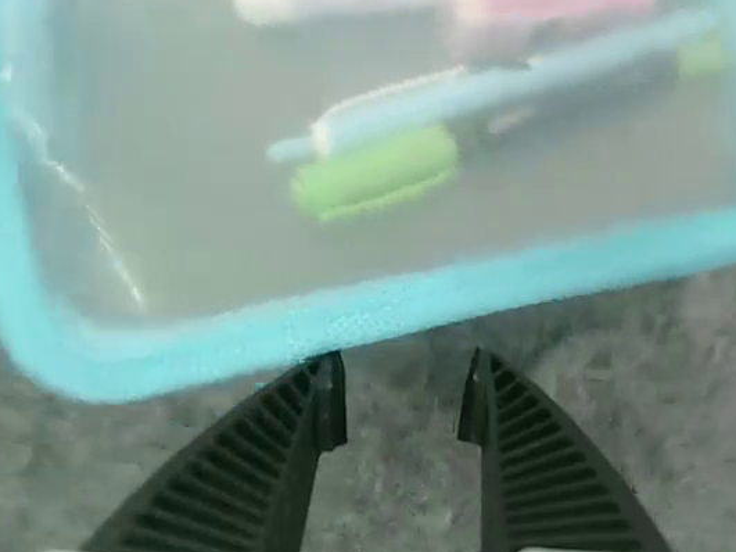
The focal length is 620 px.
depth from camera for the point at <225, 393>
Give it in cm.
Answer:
Approximately 17.5 centimeters
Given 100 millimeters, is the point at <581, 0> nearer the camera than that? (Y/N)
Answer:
N
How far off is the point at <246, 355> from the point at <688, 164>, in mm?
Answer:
Approximately 152 millimeters
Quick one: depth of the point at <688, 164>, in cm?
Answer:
Approximately 19.7 centimeters
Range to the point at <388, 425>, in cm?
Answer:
Approximately 18.2 centimeters
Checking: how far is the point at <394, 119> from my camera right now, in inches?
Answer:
Approximately 7.2 inches
